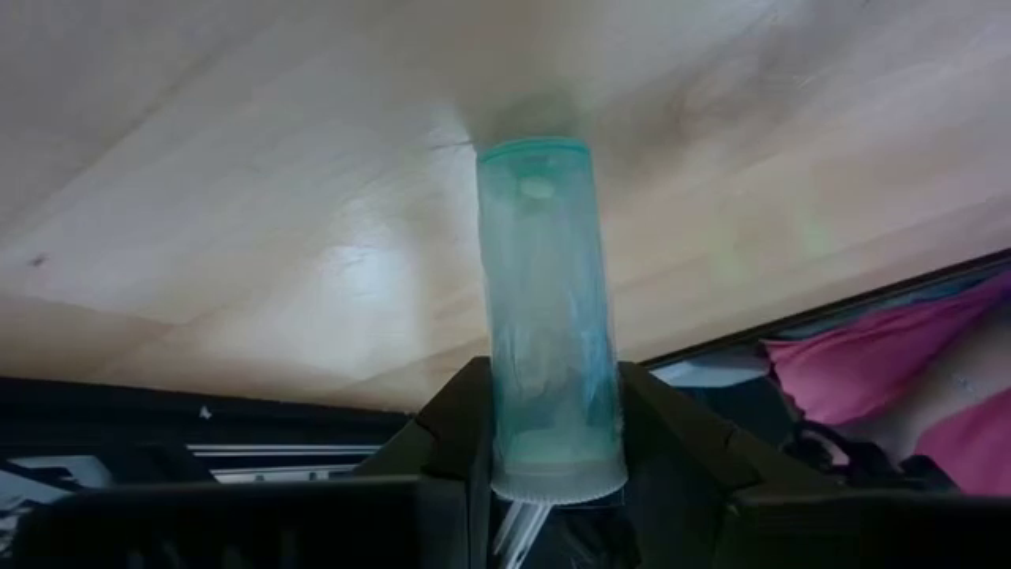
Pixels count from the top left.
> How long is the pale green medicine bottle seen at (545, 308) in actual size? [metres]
about 0.064 metres
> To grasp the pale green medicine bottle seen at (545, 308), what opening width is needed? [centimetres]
about 2.1 centimetres
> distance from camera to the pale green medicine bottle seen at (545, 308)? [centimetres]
about 8.8 centimetres
